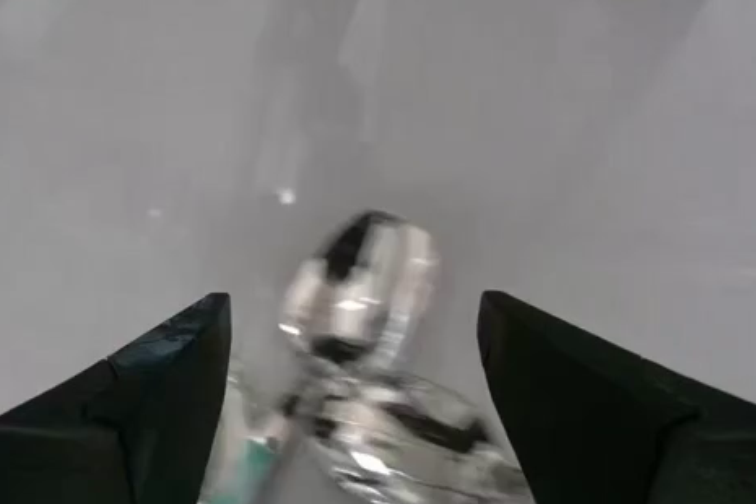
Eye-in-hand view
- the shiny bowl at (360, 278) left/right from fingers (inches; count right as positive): 0.4
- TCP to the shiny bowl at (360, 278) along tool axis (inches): 2.4
